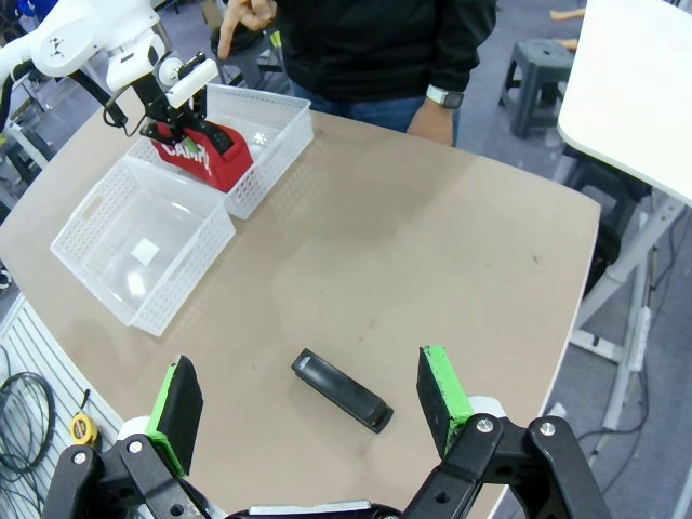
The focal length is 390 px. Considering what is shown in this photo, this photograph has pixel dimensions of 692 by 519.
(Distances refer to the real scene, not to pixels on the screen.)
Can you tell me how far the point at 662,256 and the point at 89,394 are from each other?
2.043 meters

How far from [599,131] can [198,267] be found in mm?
688

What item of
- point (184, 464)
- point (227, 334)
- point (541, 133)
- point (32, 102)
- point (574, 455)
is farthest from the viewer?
point (32, 102)

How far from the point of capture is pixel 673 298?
4.037ft

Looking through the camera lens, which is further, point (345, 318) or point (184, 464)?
point (345, 318)

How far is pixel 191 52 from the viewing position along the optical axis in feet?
8.971

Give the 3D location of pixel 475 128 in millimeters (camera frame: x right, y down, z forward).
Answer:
(651, -707, 1824)

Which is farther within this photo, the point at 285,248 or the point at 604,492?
the point at 604,492

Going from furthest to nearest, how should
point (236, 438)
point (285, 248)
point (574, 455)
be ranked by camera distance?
point (285, 248) > point (236, 438) > point (574, 455)

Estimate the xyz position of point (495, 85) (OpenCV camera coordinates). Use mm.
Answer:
(855, -1043, 1967)

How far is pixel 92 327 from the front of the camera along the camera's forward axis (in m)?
0.529

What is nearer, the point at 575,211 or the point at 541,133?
the point at 575,211

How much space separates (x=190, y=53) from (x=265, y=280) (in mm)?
3075

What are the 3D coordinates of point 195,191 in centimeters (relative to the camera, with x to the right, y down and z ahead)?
(-22.1, -11.1, 53.7)

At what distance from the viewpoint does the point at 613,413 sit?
1.090 meters

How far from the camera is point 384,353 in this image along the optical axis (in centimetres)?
44.1

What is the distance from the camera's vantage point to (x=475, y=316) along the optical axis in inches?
17.41

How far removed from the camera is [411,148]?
1.931ft

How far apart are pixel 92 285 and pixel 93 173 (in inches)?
15.08

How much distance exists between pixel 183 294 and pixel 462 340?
36.8 cm

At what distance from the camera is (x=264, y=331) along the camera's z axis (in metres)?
0.479

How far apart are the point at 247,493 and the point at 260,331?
201 millimetres

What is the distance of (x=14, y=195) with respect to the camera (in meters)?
2.347
